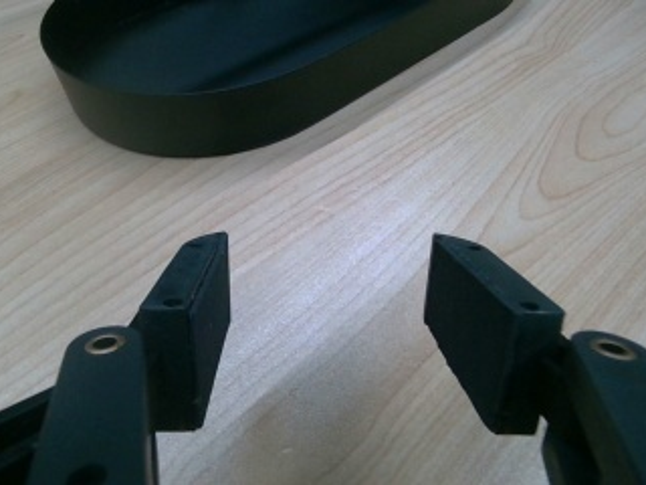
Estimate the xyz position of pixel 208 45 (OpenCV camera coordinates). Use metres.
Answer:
(-0.063, -0.108, 0.235)

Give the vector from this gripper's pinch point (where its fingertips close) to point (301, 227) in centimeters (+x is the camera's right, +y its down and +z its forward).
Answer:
(-0.8, -1.3, 4.8)

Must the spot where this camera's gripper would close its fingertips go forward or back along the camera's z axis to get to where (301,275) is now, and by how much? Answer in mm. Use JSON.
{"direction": "forward", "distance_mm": 34}

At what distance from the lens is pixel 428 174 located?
0.586 ft

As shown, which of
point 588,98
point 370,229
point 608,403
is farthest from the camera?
point 588,98

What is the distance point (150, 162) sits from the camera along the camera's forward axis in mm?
183

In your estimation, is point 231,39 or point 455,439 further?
point 231,39

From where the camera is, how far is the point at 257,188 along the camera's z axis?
173 mm

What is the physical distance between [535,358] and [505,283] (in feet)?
0.04

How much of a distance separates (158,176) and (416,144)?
0.360 ft

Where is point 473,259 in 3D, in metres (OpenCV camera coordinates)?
(0.029, 0.003, 0.088)

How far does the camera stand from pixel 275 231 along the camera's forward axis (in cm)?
16.0

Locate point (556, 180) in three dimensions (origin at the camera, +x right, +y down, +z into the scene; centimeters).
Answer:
(9.0, -2.4, 17.7)

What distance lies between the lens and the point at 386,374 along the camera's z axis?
0.420 ft

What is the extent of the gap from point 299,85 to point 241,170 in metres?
0.04

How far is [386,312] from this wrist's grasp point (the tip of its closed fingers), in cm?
3.6

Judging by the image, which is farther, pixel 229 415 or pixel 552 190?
pixel 552 190

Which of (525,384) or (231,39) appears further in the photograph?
(231,39)

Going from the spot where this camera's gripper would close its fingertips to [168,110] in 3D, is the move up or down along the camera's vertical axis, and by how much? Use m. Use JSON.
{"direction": "up", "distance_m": 0.059}

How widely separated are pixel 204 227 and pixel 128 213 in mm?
32

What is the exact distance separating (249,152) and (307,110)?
3.1 centimetres

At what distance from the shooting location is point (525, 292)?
76mm

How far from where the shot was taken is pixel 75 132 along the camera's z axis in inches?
7.68

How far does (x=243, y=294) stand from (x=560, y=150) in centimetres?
14.2

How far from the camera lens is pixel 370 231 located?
0.16 meters

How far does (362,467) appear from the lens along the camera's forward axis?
0.370 feet

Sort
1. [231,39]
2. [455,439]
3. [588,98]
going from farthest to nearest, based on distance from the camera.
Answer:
1. [231,39]
2. [588,98]
3. [455,439]
